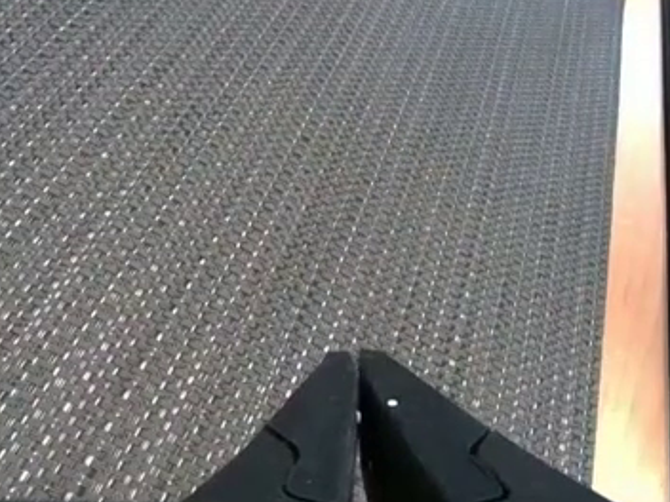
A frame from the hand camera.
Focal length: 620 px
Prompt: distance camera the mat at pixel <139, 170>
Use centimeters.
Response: approximately 22cm

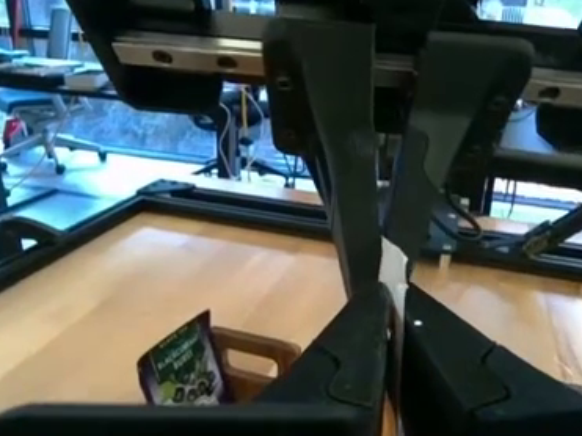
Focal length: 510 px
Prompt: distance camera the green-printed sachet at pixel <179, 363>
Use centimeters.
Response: approximately 32cm

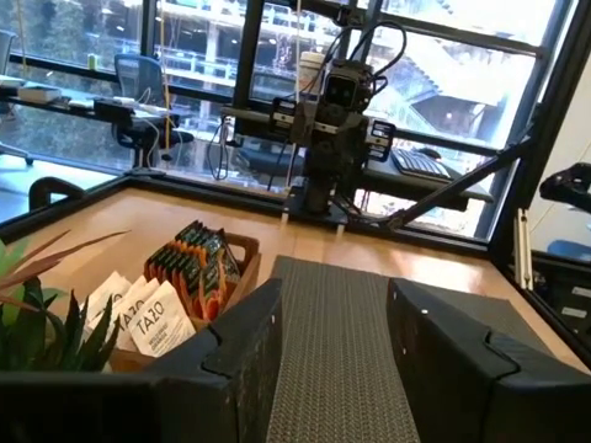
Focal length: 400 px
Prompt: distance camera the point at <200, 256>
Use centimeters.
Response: approximately 39cm

